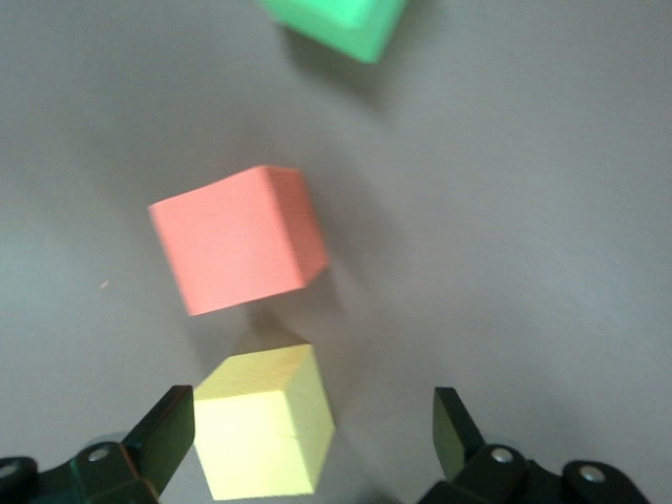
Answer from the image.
Query: Give the pixel coordinates of the tape.
Result: tape not found
